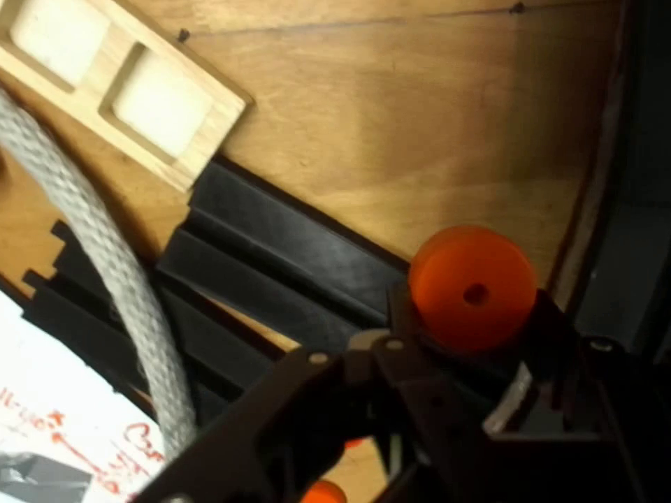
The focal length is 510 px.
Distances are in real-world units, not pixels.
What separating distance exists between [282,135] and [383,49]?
60mm

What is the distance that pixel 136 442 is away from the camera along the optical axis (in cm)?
32.1

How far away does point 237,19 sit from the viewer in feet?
0.747

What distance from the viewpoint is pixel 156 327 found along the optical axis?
0.263m

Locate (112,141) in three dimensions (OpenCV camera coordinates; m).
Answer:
(-0.101, -0.050, 0.242)

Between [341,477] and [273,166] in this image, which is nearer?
[273,166]

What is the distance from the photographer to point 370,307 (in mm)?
260

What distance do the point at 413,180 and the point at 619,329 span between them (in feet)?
0.374

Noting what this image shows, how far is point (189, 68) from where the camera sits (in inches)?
8.88

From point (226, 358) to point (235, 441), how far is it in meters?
0.193

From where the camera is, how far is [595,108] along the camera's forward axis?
0.224 m

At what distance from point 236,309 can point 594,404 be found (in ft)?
0.648

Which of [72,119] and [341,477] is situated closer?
[72,119]

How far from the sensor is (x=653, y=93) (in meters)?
0.184

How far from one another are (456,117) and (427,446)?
18.0 centimetres

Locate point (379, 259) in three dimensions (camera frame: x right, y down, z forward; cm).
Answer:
(2.2, 0.4, 25.0)

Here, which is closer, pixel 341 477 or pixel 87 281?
pixel 87 281

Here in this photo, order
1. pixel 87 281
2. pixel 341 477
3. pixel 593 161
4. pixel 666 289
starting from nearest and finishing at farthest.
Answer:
pixel 666 289 → pixel 593 161 → pixel 87 281 → pixel 341 477

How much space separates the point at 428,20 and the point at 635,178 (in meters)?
0.108

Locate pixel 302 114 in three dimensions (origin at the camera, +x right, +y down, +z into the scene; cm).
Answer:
(-1.5, -6.3, 24.0)

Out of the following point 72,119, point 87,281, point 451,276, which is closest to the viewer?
point 451,276

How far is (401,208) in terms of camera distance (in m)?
0.251

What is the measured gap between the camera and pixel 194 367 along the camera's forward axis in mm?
289
